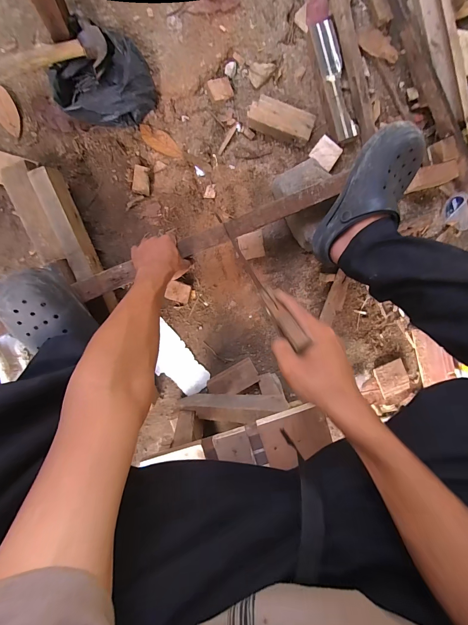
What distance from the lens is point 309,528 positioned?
28.3cm

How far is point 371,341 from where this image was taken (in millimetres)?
758

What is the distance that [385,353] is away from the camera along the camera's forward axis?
0.762 meters

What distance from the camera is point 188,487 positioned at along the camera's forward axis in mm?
313

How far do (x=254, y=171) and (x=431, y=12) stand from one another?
1.645ft

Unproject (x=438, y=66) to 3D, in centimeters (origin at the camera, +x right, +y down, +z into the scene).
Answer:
(45.1, -54.2, 65.2)

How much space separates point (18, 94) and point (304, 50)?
0.619 meters

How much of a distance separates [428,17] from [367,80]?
0.523 feet

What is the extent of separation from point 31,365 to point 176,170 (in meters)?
0.496

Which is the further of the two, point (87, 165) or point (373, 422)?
point (87, 165)

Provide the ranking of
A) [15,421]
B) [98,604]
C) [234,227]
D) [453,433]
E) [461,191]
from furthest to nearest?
1. [461,191]
2. [234,227]
3. [453,433]
4. [15,421]
5. [98,604]

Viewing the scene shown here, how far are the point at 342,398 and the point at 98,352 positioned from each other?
0.808 ft

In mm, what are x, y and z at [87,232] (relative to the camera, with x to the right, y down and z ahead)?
(-316, -172, 635)

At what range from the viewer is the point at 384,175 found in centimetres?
51.8

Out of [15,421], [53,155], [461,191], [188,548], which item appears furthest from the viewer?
[461,191]

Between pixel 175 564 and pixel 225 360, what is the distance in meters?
0.496

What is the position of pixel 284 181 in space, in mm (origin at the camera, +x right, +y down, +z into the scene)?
(106, -274, 620)

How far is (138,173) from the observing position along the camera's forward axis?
0.648 meters

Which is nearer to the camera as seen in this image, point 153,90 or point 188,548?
point 188,548

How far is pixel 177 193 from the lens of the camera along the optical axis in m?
0.679

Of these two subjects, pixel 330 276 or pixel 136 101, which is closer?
pixel 136 101

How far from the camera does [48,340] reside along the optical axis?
0.486 meters

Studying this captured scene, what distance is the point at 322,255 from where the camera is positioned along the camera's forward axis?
604 millimetres
